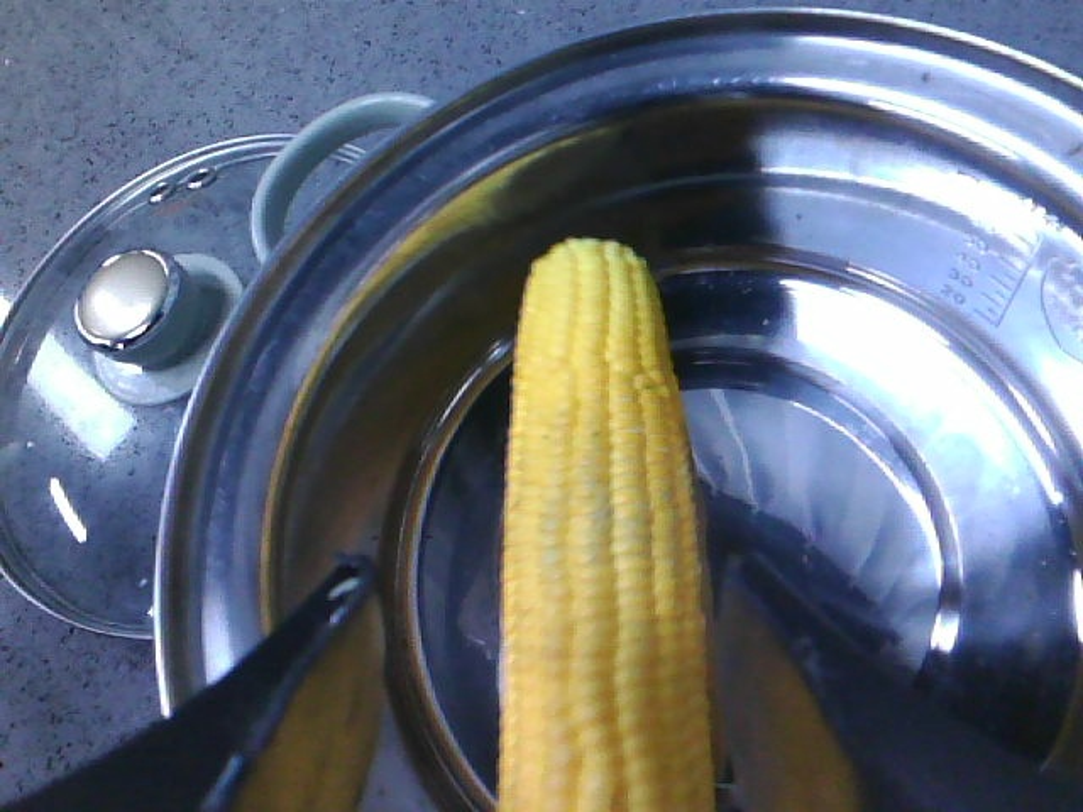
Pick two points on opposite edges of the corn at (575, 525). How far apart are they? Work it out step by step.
Physical size ≈ 3.1 cm
Edges: (505, 525), (694, 525)
Apparent size = 694 - 505 = 189 px
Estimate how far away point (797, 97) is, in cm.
20.6
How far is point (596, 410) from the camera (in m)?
0.14
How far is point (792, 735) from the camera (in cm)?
8.0
